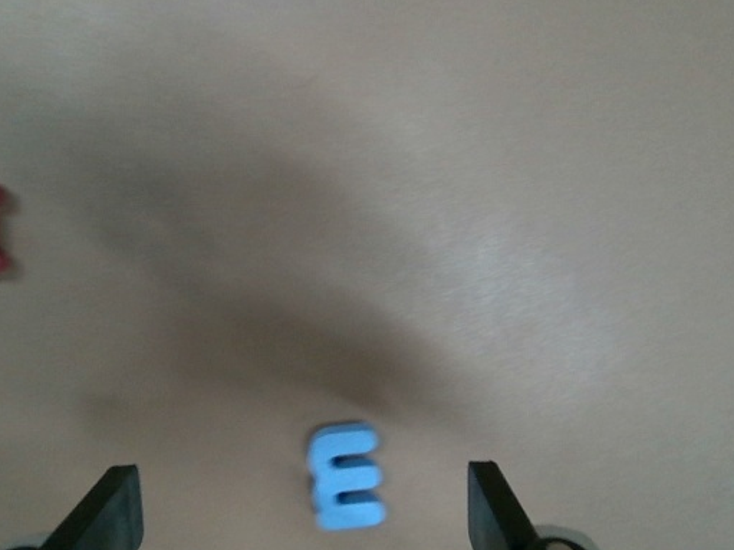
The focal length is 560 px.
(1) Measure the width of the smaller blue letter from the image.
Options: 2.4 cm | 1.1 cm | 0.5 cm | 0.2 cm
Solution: 2.4 cm
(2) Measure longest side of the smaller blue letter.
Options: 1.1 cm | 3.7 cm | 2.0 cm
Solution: 3.7 cm
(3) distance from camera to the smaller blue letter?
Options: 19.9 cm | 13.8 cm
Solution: 19.9 cm
